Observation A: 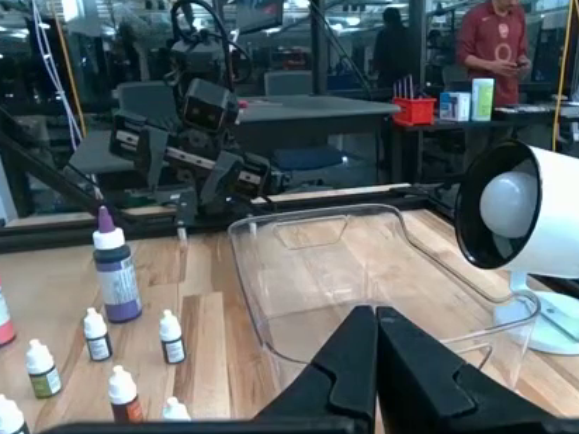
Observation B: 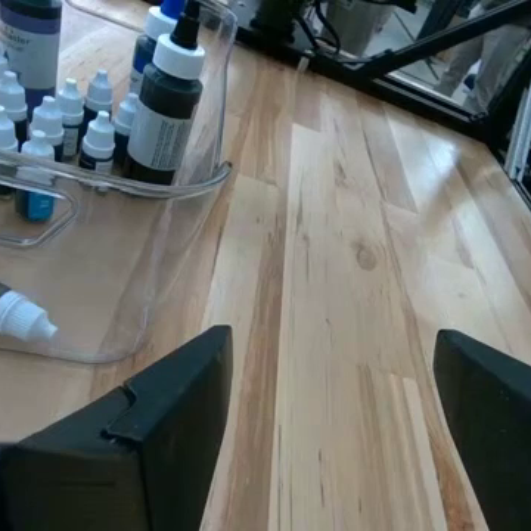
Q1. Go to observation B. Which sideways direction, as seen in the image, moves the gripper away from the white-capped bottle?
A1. Right.

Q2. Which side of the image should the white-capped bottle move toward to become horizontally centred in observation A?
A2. Right.

